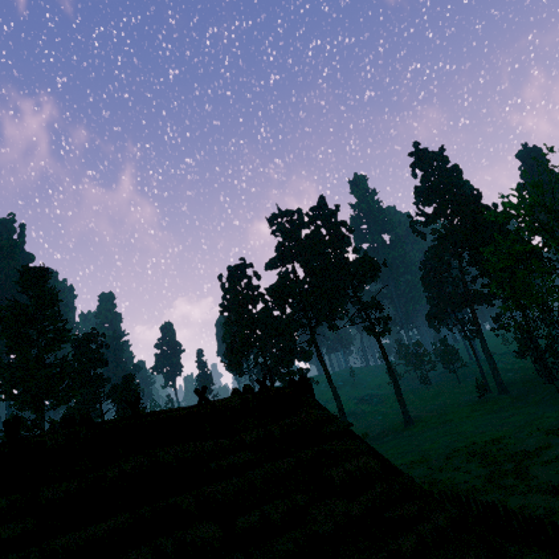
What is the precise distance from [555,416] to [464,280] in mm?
34800

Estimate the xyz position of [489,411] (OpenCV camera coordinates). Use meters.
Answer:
(27.85, 17.25, 54.46)

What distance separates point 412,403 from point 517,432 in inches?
1655

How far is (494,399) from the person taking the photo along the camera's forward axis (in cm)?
5915

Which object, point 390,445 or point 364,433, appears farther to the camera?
point 364,433

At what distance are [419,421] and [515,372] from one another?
2500 cm

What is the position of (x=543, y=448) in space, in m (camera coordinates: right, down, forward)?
(17.29, 10.94, 26.75)

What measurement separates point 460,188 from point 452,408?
3424 centimetres

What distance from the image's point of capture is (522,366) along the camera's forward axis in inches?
2845

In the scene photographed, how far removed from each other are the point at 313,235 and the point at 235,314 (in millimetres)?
19256

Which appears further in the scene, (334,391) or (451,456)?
(334,391)

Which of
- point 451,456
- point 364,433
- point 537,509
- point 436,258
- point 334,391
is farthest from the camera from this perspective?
point 436,258

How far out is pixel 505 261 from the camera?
4590 centimetres

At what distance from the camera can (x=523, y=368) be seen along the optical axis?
2792 inches

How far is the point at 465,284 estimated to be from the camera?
220 ft

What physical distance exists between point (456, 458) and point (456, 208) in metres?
41.0

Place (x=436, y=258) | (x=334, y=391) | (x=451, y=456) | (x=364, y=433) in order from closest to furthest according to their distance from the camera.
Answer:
(x=451, y=456)
(x=334, y=391)
(x=364, y=433)
(x=436, y=258)

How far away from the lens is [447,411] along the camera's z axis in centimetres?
5965

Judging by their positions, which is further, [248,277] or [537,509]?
[248,277]

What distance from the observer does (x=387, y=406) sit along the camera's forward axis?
78.9 meters

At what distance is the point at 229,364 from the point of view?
195ft

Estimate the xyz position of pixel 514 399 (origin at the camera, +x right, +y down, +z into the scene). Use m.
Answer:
(32.59, 16.42, 56.70)

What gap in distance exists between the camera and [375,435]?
198ft
